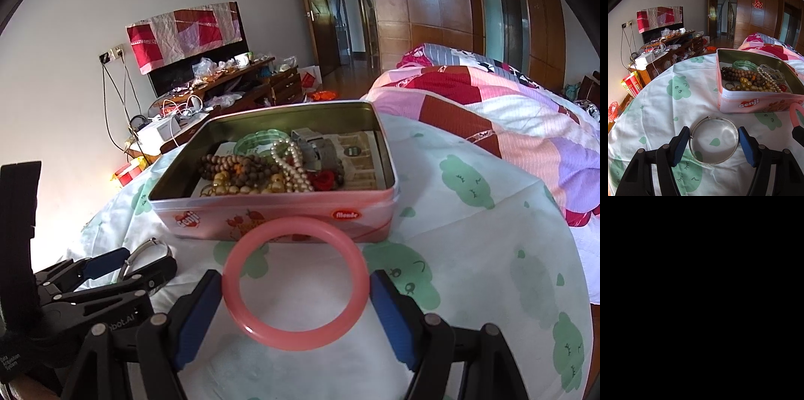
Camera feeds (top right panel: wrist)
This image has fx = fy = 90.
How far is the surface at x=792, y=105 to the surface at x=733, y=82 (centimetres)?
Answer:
Approximately 12.8 cm.
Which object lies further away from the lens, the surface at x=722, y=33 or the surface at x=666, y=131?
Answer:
The surface at x=722, y=33.
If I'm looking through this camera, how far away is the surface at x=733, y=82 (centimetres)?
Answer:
Approximately 17.6 cm.
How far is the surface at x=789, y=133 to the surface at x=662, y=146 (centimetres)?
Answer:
Approximately 18.3 cm.
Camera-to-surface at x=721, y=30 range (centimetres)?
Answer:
Approximately 332.1 cm.
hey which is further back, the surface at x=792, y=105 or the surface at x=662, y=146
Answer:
The surface at x=792, y=105.
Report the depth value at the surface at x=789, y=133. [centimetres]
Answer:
Approximately 9.8 cm.
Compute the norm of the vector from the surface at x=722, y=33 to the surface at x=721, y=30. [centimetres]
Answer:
Approximately 11.4 cm.
